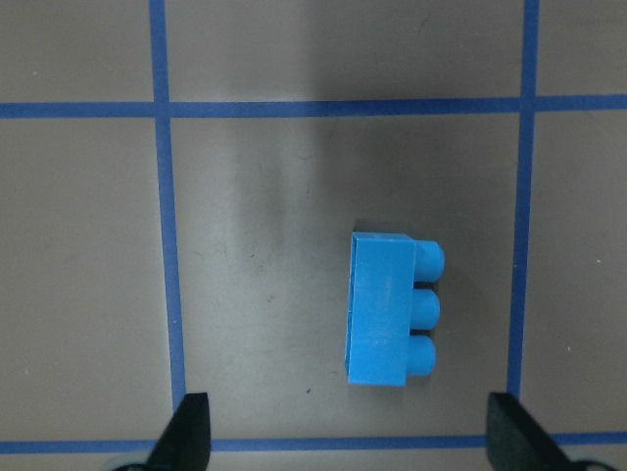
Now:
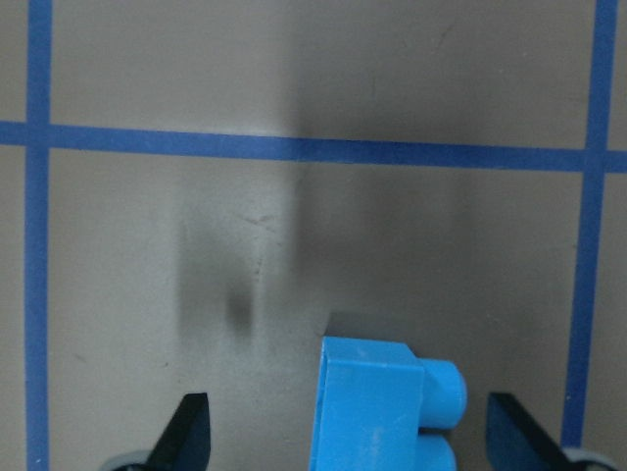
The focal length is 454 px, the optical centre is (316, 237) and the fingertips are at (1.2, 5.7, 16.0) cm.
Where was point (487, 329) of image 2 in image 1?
[459, 222]
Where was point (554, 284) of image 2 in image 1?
[503, 189]
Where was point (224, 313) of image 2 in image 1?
[286, 220]
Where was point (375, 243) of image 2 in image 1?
[383, 169]
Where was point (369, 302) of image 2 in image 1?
[380, 209]
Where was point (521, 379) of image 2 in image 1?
[482, 254]
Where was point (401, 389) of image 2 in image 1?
[401, 254]
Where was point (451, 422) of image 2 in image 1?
[435, 276]
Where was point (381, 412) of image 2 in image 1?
[391, 268]
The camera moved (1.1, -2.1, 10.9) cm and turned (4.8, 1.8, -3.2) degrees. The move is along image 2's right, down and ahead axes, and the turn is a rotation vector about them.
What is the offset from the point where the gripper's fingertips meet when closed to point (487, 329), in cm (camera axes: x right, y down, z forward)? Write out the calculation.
Same point in image 1: (459, 222)
Lens distortion: small
With the camera's turn undone = (459, 222) rotated by (-4.8, -1.8, 3.2) degrees = (443, 268)
Disparity in y = 268 − 329 = -61 px
Pixels from centre = 268 − 237 = 31 px
Depth = (focal length × move down − pixels from centre × move ahead) ÷ disparity = (454 × (-2.1) − 31 × 10.9) ÷ (-61) = (-953.4 − 337.9) ÷ (-61) = -1291.3 ÷ (-61) = 21.2 cm
Right of the camera = (x − centre x) × depth ÷ focal length = (487 − 316) × 21.2 ÷ 454 = 8.0 cm
Down from the camera = (y − centre y) × depth ÷ focal length = (329 − 237) × 21.2 ÷ 454 = 4.3 cm
Offset = (right, down, depth) − fingertips = (8.0, 4.3, 21.2) − (1.2, 5.7, 16.0) = (6.8, -1.4, 5.2) cm
Between the fingers? no
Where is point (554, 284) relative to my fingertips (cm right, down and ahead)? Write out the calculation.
Same point in image 1: (503, 189)
Lens distortion: small
With the camera's turn undone = (503, 189) rotated by (-4.8, -1.8, 3.2) degrees = (487, 237)
Disparity in x = 487 − 554 = -67 px
Pixels from centre = 487 − 316 = 171 px
Depth = (focal length × move right − pixels from centre × move ahead) ÷ disparity = (454 × 1.1 − 171 × 10.9) ÷ (-67) = (499.4 − 1863.9) ÷ (-67) = -1364.5 ÷ (-67) = 20.4 cm
Right of the camera = (x − centre x) × depth ÷ focal length = (554 − 316) × 20.4 ÷ 454 = 10.7 cm
Down from the camera = (y − centre y) × depth ÷ focal length = (284 − 237) × 20.4 ÷ 454 = 2.1 cm
Offset = (right, down, depth) − fingertips = (10.7, 2.1, 20.4) − (1.2, 5.7, 16.0) = (9.5, -3.6, 4.4) cm
Between the fingers? no
